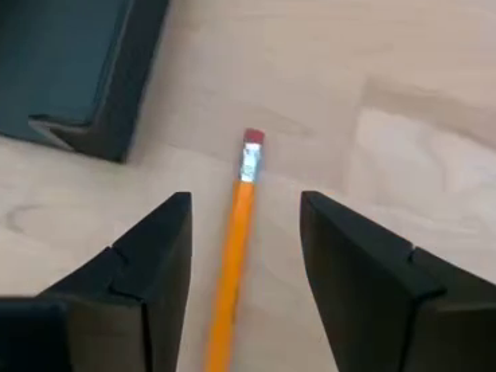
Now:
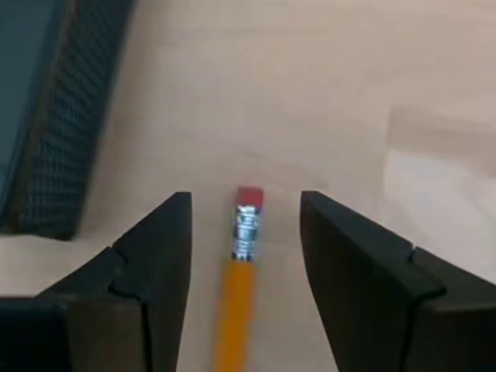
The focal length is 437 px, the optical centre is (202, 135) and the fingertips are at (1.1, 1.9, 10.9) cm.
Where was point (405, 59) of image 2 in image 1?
[380, 41]
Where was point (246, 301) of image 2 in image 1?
[248, 212]
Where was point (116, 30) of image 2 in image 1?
[161, 12]
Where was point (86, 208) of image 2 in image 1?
[134, 142]
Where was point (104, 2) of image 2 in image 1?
out of view
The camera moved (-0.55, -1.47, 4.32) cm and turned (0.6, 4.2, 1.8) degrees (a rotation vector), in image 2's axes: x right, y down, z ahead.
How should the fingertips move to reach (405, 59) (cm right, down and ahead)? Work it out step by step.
Match in image 1: (380, 41)
Lens distortion: small
Without the rotation = (380, 41) rotated by (-0.6, -4.2, -1.8) degrees = (340, 43)
Shift in x = 340 − 405 = -65 px
Pixels from centre = 340 − 202 = 138 px
Depth = (focal length × move right − pixels from centre × move ahead) ÷ shift = (437 × (-0.55) − 138 × 4.32) ÷ (-65) = (-240.35 − 596.16) ÷ (-65) = -836.51 ÷ (-65) = 12.9 cm
Right of the camera = (x − centre x) × depth ÷ focal length = (405 − 202) × 12.9 ÷ 437 = 6.0 cm
Down from the camera = (y − centre y) × depth ÷ focal length = (59 − 135) × 12.9 ÷ 437 = -2.2 cm
Offset = (right, down, depth) − fingertips = (6.0, -2.2, 12.9) − (1.1, 1.9, 10.9) = (4.9, -4.1, 2.0) cm
If I closed now, would that point be between the fingertips? no
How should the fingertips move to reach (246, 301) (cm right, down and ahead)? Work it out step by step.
Match in image 1: (248, 212)
Lens distortion: small
Without the rotation = (248, 212) rotated by (-0.6, -4.2, -1.8) degrees = (218, 215)
Shift in y = 215 − 301 = -86 px
Pixels from centre = 215 − 135 = 80 px
Depth = (focal length × move down − pixels from centre × move ahead) ÷ shift = (437 × (-1.47) − 80 × 4.32) ÷ (-86) = (-642.39 − 345.6) ÷ (-86) = -987.99 ÷ (-86) = 11.5 cm
Right of the camera = (x − centre x) × depth ÷ focal length = (246 − 202) × 11.5 ÷ 437 = 1.2 cm
Down from the camera = (y − centre y) × depth ÷ focal length = (301 − 135) × 11.5 ÷ 437 = 4.4 cm
Offset = (right, down, depth) − fingertips = (1.2, 4.4, 11.5) − (1.1, 1.9, 10.9) = (0.1, 2.5, 0.6) cm
If I closed now, would that point be between the fingertips? no
